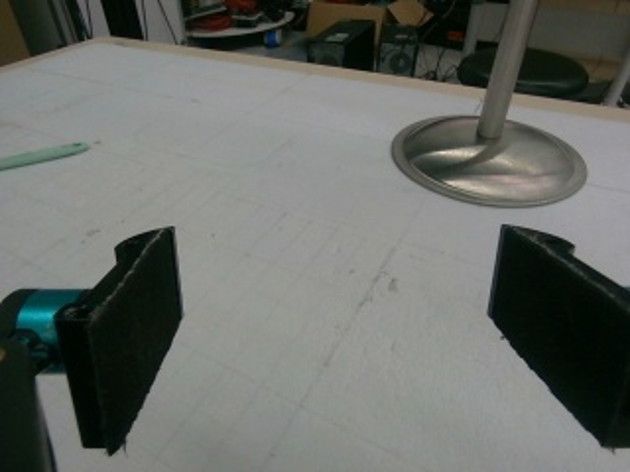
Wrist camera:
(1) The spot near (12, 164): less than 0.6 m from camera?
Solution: Yes.
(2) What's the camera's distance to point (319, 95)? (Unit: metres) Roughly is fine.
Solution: 0.46 m.
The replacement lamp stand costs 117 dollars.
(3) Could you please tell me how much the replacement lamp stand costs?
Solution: It costs 117 dollars.
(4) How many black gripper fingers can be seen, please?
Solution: There are two.
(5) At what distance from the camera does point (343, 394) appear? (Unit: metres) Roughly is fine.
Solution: 0.19 m.
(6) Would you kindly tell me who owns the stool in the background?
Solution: Sorry, the photo can't tell me that.
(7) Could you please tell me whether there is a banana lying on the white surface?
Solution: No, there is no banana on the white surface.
